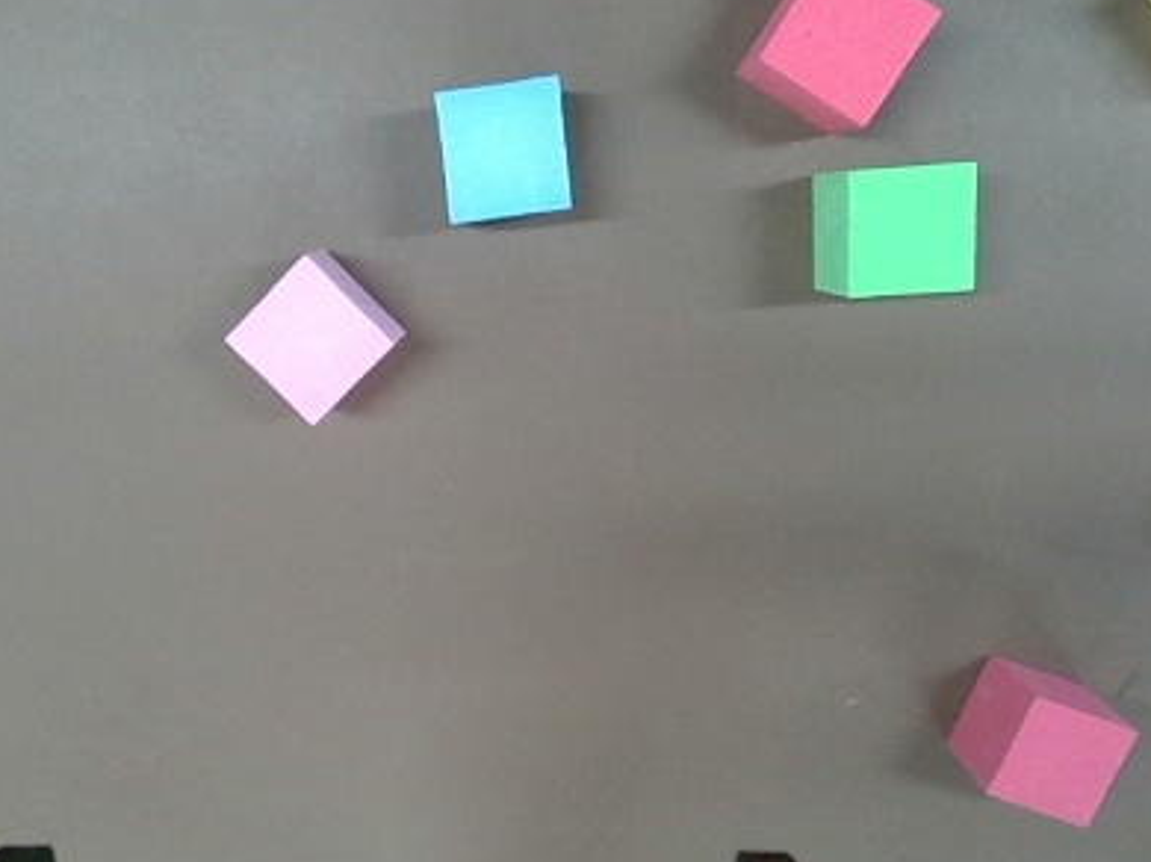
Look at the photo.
Question: Reading the scene left to right like a line of text, which comes first, the red-pink block seen at <1037, 739> or the pink block seen at <848, 28>?
Answer: the pink block

Question: If the camera were pointing due north, would the pink block seen at <848, 28> be west or east of the red-pink block seen at <1037, 739>?
Answer: west

